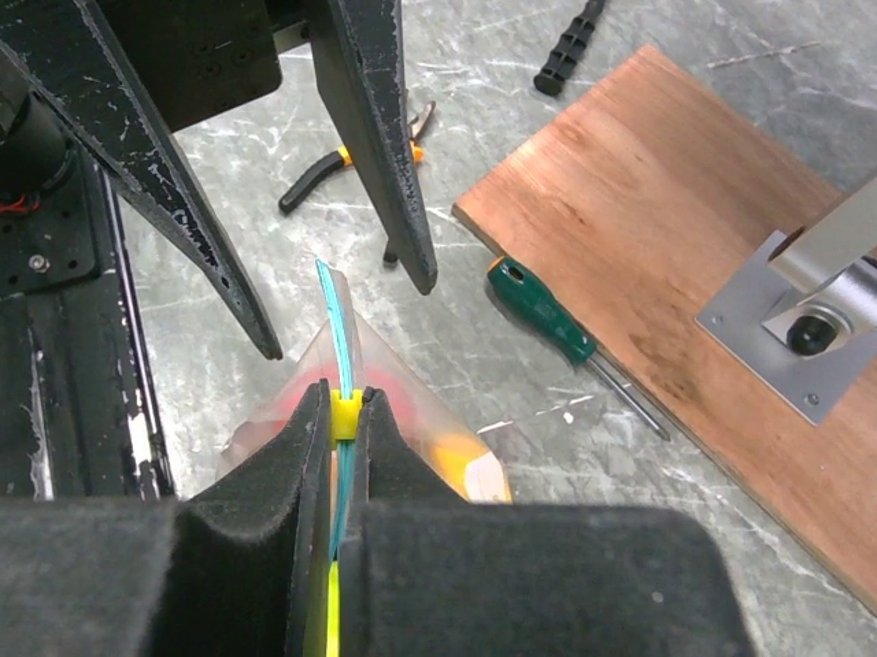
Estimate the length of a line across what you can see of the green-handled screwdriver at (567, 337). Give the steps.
Physical size ≈ 16.1 cm
Endpoints: (492, 263), (669, 439)
Size in pixels = √((669 − 492)² + (439 − 263)²) = 250 px
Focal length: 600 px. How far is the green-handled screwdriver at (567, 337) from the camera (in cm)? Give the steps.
Distance from the camera = focal length × physical size ÷ size in pixels = 600 × 16.1 ÷ 250 = 38.6 cm
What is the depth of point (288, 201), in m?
0.423
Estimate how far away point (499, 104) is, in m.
0.466
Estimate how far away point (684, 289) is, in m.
0.406
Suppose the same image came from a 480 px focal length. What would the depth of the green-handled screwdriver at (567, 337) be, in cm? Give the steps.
Distance from the camera = focal length × physical size ÷ size in pixels = 480 × 16.1 ÷ 250 = 30.9 cm
